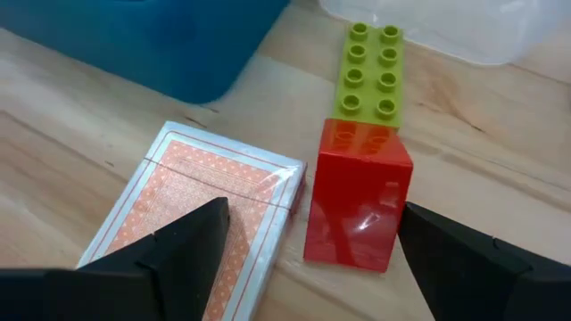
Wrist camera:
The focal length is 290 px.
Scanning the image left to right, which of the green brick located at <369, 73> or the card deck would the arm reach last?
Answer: The green brick.
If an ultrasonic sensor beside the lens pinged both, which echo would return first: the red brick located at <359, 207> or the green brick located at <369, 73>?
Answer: The red brick.
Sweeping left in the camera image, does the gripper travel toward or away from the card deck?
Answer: Toward.
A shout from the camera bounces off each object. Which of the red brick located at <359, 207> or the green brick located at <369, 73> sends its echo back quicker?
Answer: The red brick.
